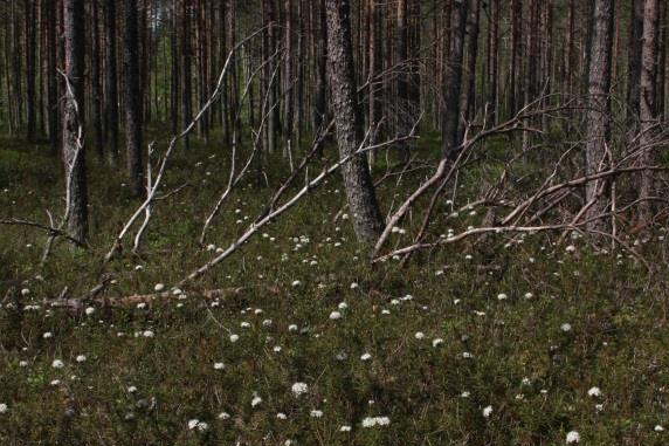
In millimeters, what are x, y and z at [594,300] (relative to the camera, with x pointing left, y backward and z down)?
(-2422, -7418, 718)

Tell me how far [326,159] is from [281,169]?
60.4 inches

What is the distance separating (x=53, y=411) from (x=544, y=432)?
3.40 m

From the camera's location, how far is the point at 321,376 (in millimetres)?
5929

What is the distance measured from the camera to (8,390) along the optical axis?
609 centimetres

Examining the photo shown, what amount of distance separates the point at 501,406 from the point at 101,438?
272 cm

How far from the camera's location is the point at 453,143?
16392 mm

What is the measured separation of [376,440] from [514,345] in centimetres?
173

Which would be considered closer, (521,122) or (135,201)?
(521,122)

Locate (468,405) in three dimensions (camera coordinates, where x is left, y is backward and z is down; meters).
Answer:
(-0.94, -5.60, 1.28)

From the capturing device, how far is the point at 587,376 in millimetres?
5968

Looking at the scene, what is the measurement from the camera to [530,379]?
586 cm

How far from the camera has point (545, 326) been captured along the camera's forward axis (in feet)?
22.1

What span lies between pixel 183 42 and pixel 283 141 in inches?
162

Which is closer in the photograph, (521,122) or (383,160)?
(521,122)

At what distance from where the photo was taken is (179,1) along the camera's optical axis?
28.3 metres

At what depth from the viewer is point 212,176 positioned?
17.0 meters

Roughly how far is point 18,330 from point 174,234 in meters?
4.47

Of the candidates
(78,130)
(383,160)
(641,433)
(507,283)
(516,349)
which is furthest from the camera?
(383,160)

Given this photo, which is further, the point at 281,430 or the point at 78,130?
the point at 78,130

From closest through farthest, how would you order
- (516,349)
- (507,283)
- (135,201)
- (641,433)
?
(641,433), (516,349), (507,283), (135,201)

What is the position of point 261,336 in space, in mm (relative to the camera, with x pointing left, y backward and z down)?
(604, -6706, 944)

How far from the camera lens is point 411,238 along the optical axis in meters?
9.66
